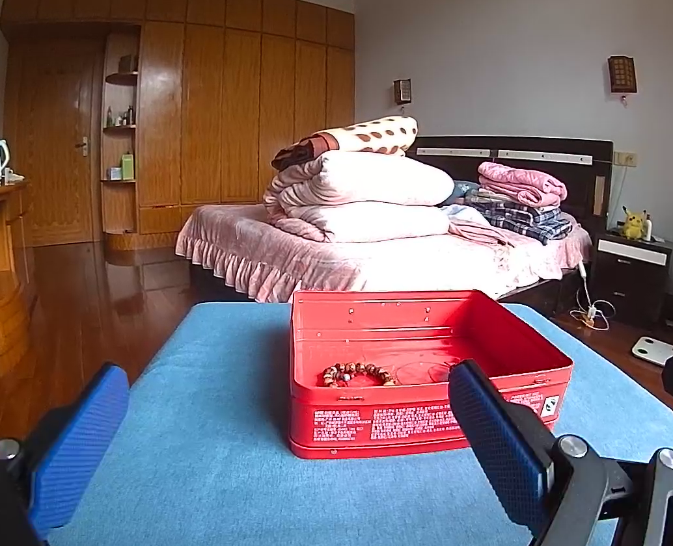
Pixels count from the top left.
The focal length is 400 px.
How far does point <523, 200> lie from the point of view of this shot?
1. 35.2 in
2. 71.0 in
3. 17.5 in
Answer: 2.
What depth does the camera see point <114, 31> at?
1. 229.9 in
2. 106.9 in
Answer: 2.
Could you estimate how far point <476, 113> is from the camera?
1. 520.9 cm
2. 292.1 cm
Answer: 2.
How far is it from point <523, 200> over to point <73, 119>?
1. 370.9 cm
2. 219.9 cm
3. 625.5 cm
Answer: 1.
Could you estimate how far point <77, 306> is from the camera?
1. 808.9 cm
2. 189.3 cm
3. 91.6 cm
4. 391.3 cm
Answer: 2.
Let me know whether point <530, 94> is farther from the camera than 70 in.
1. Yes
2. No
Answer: 1.
